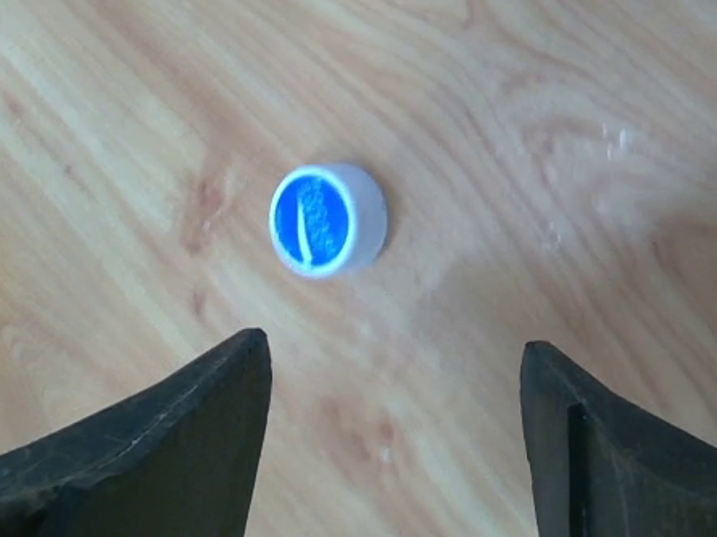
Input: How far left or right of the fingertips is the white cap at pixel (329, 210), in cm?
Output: 1.8 left
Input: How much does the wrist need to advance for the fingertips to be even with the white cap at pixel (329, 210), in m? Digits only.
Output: 0.045
